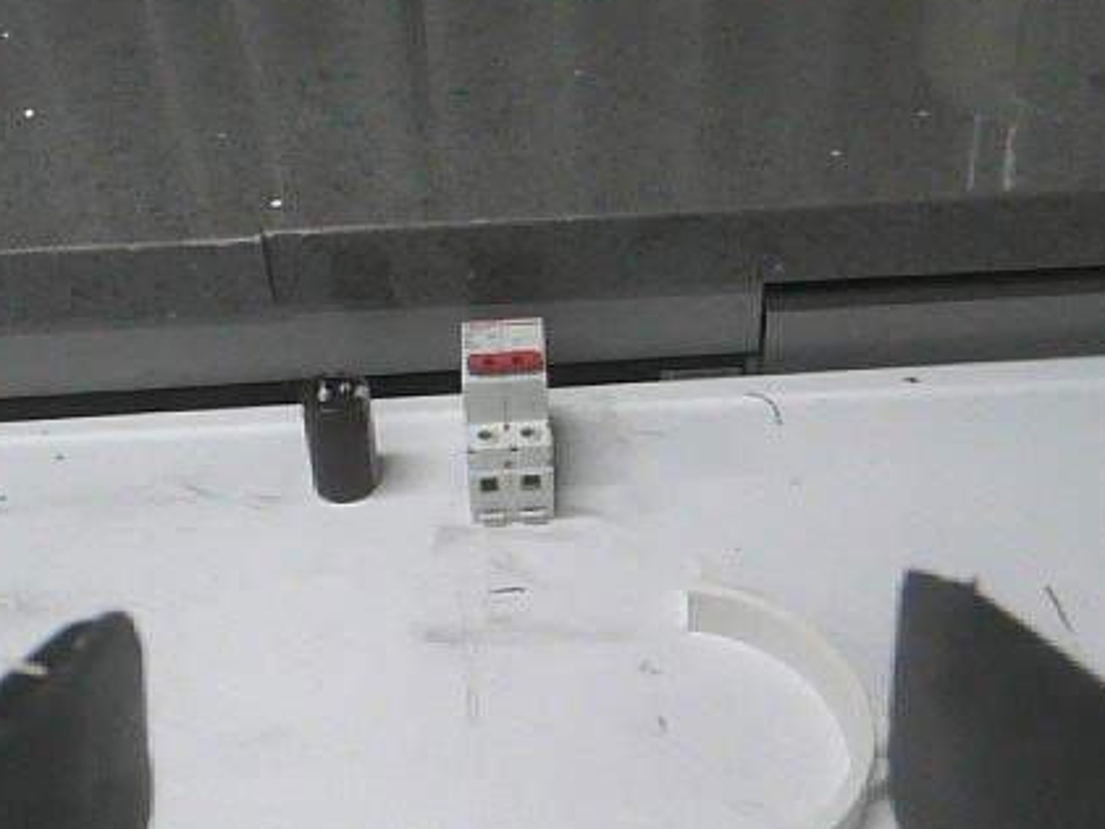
To narrow the gap between the breaker and the dark cylinder seen at (334, 400) by nudging only the dark cylinder seen at (334, 400), which side of the dark cylinder seen at (334, 400) do you touch, right or left, in the camera's view? Answer: left
Suppose the image were accidentally flipped top-to-bottom. On which side of centre would the dark cylinder seen at (334, 400) then be, right or left? Answer: left
